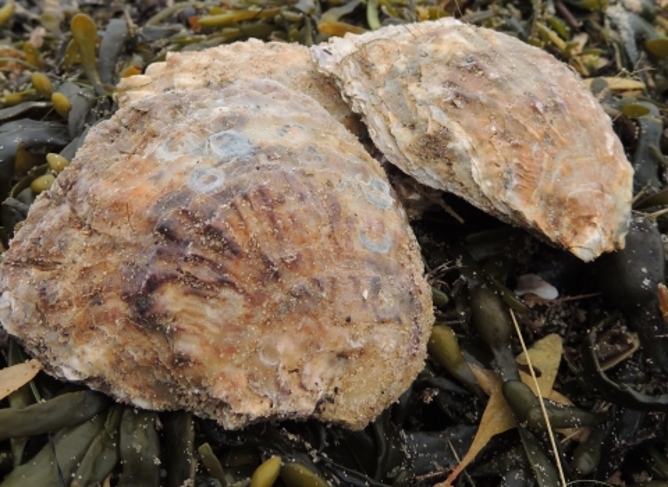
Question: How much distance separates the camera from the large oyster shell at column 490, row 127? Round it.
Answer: 10in

